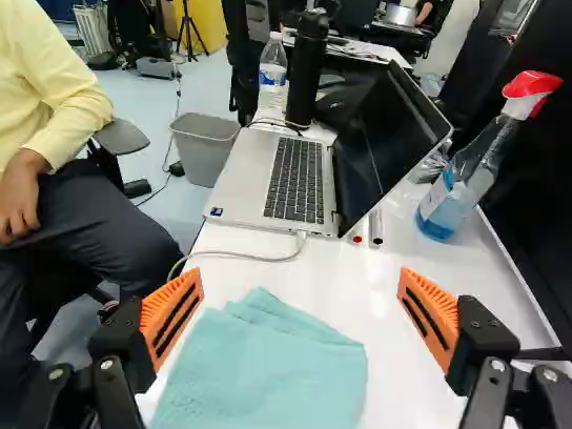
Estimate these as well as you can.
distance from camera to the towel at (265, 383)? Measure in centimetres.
24.4 cm
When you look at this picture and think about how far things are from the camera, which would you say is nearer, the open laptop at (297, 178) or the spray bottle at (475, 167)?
the spray bottle
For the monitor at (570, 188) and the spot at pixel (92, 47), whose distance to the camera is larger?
the spot at pixel (92, 47)
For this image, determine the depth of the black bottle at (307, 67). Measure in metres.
0.586 m
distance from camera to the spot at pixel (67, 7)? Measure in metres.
3.320 m
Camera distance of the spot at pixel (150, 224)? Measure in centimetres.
58.6 cm
